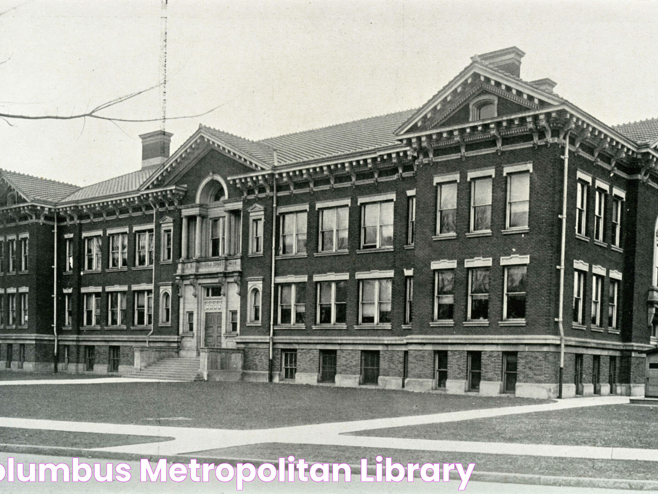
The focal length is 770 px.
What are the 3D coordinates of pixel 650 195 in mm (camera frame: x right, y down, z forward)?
(13703, -2180, 32464)

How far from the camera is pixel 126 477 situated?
1014 centimetres

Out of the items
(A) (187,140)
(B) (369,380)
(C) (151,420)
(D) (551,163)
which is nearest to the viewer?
(C) (151,420)

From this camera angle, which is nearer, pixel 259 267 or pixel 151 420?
pixel 151 420

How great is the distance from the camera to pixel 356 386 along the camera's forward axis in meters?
32.4

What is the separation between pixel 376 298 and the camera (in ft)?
109

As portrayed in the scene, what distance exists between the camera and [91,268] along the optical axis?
4672cm

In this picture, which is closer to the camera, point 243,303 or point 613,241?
point 613,241

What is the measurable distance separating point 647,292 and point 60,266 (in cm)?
3381

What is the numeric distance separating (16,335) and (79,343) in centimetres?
472

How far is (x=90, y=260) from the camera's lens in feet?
154

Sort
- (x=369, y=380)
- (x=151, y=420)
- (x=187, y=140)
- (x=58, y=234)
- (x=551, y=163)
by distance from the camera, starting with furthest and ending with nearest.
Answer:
(x=58, y=234) → (x=187, y=140) → (x=369, y=380) → (x=551, y=163) → (x=151, y=420)

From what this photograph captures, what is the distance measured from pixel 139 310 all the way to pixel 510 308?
2344cm

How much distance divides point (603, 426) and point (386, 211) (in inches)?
698

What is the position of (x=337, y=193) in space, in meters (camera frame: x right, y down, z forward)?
(0.37, -2.38, 34.69)

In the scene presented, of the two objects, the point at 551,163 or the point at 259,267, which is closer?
the point at 551,163

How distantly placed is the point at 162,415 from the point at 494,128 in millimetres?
15995

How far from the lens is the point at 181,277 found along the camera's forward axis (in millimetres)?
40657

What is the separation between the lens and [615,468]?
36.0 feet

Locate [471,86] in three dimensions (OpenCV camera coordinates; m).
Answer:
(5.27, -5.91, 28.39)

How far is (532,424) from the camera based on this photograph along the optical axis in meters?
17.0

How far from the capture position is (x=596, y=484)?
994cm

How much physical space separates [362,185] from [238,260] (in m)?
8.04
